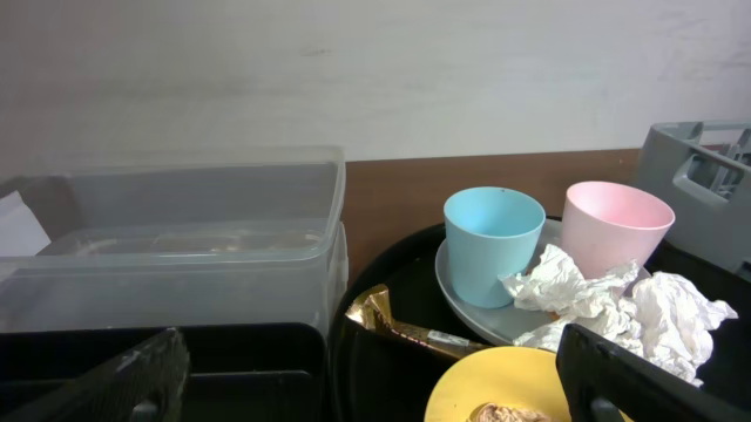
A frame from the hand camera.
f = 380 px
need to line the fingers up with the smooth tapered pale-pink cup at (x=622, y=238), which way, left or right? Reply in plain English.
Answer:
Measured against the claw, the smooth tapered pale-pink cup at (x=622, y=238) lies right.
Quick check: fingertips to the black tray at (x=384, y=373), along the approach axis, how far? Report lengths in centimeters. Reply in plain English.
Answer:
The black tray at (x=384, y=373) lies ahead of the gripper tips, along the gripper axis, by 12.9 centimeters.
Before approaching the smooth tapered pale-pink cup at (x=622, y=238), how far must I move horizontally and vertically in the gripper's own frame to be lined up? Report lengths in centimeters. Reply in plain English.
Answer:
In the gripper frame, pointing the fingers straight at the smooth tapered pale-pink cup at (x=622, y=238) calls for a shift of 18.5 centimeters to the right and 7.0 centimeters down.
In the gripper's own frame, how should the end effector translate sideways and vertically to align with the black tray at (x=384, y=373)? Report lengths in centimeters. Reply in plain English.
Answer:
To center the black tray at (x=384, y=373) on the tool axis, the gripper moves 0.6 centimeters to the right and 15.9 centimeters down.
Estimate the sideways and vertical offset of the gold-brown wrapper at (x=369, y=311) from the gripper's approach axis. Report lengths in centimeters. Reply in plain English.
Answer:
To center the gold-brown wrapper at (x=369, y=311) on the tool axis, the gripper moves 0.6 centimeters to the left and 13.2 centimeters down.
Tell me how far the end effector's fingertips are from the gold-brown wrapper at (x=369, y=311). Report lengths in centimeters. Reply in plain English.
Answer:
Distance from the claw tips to the gold-brown wrapper at (x=369, y=311) is estimated at 21.3 centimeters.
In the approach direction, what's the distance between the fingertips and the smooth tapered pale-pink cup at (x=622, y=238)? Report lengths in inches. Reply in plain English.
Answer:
The forward distance from the fingertips along the gripper's pointing direction to the smooth tapered pale-pink cup at (x=622, y=238) is 6.9 inches.
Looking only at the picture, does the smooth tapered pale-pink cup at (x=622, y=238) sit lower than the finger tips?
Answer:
No.
